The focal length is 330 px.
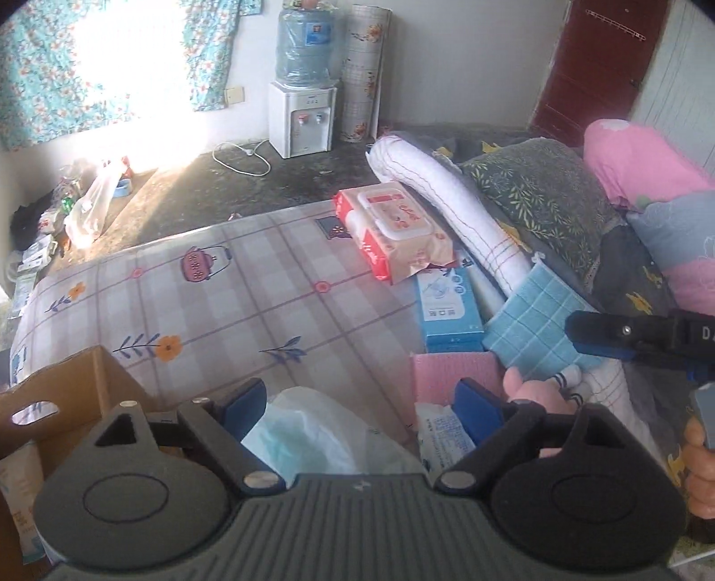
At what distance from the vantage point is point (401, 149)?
50.3 centimetres

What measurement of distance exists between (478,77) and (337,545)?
2.49m

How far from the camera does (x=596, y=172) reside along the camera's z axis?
634mm

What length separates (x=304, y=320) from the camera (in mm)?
396

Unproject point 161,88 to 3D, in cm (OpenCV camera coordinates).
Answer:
(-95.1, -102.5, 112.2)

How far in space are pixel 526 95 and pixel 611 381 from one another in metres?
2.71

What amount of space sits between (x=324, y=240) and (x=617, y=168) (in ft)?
2.35

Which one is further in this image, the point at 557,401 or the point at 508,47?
the point at 508,47

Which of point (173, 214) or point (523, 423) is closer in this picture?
point (523, 423)

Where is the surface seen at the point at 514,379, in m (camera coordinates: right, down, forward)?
(0.154, 0.077, 0.306)

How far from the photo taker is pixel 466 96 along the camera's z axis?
188.6cm

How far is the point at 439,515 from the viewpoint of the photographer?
50 mm

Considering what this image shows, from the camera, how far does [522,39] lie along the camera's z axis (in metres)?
1.59

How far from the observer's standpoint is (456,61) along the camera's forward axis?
5.364ft

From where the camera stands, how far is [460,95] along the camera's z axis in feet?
6.12

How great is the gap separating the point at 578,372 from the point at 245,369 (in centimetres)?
37.1

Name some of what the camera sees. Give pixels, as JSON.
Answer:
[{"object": "plastic bag", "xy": [309, 434]}]

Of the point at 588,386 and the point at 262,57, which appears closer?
the point at 588,386
